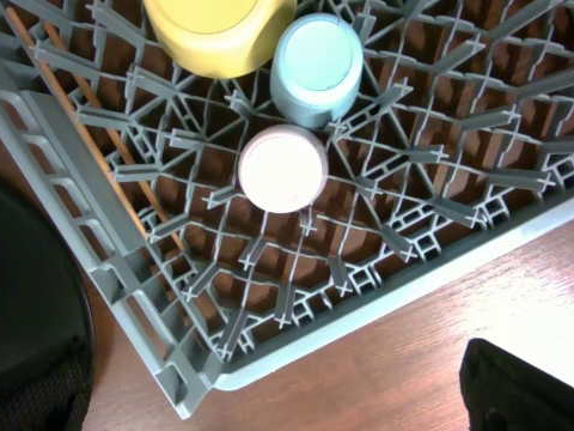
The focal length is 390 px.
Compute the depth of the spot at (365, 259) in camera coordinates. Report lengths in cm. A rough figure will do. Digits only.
38
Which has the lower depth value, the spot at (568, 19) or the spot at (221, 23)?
spot at (221, 23)
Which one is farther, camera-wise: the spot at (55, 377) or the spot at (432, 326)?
spot at (432, 326)
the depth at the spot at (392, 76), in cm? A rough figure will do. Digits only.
34
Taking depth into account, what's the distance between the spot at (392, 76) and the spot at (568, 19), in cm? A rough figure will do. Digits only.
15
